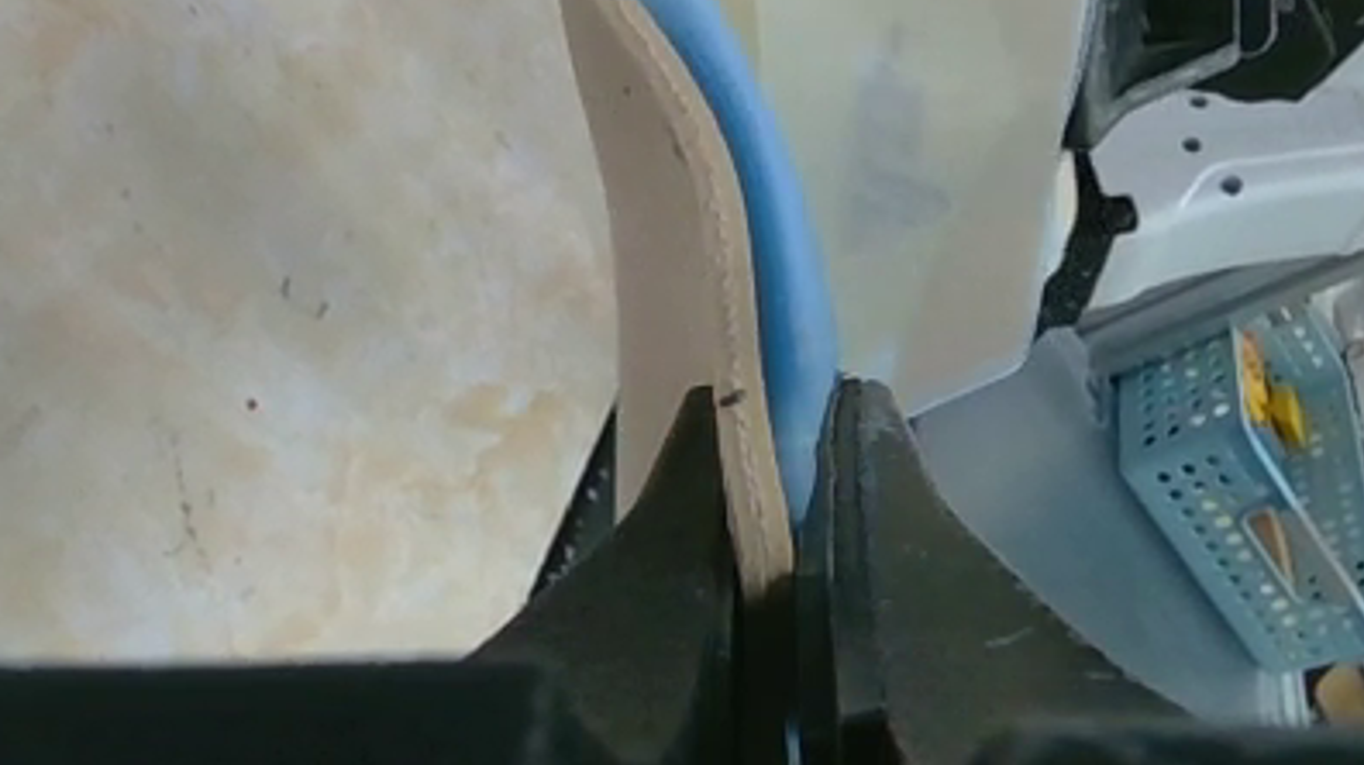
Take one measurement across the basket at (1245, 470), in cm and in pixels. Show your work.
True size ≈ 21.9 cm
Edge pixels: (1215, 332), (1288, 668)
Size in the image = sqrt((1288 - 1215)^2 + (668 - 332)^2) = 344 px
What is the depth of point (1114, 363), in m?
0.92
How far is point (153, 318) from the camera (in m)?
0.36
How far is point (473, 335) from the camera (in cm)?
45.6
